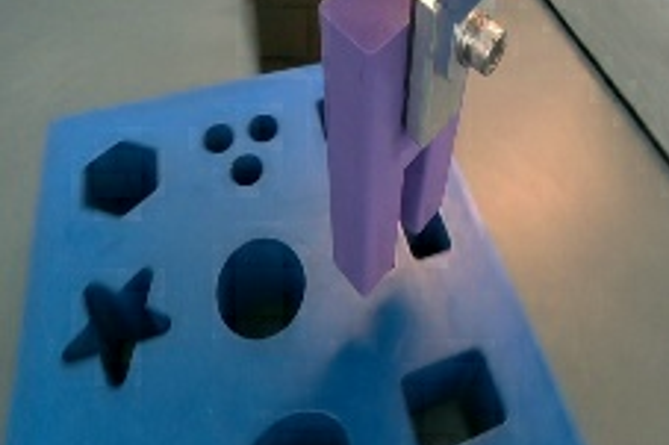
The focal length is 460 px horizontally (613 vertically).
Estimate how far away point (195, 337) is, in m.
0.210
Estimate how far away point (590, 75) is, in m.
0.407
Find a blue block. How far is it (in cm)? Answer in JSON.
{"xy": [193, 331], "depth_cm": 21.1}
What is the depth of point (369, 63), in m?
0.116
